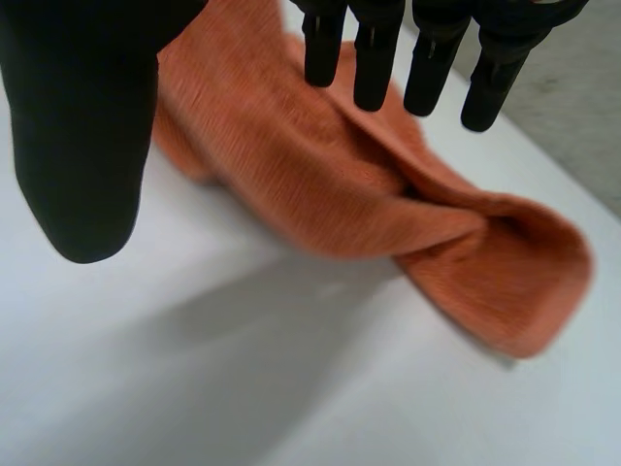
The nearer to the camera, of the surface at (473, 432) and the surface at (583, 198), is the surface at (473, 432).
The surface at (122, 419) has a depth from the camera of 6 inches.
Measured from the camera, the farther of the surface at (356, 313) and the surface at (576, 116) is the surface at (576, 116).
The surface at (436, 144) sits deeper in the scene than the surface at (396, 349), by 9 inches.
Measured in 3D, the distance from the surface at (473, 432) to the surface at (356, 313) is 4 inches.
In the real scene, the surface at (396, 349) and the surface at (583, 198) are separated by 19 inches, point to point.
